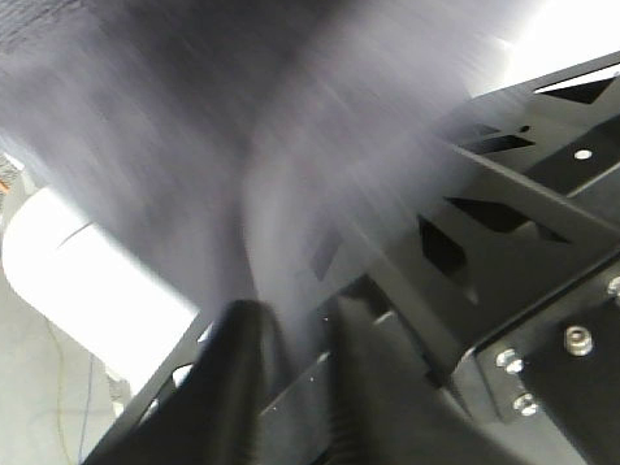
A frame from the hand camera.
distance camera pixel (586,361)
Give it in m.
Depth: 0.23m.

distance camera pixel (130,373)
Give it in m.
Depth: 0.50m.

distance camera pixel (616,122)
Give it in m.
Depth: 0.31m.

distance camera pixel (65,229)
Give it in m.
Depth: 0.39m.

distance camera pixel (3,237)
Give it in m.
Depth: 0.41m.

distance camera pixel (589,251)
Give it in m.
Depth: 0.23m.

